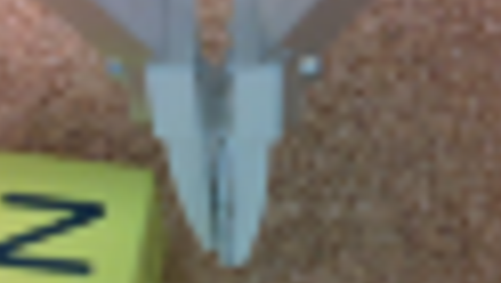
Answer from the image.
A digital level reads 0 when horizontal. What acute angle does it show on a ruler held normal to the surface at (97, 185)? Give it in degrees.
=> Roughly 88 deg
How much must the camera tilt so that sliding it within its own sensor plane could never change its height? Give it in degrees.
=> Roughly 32 deg
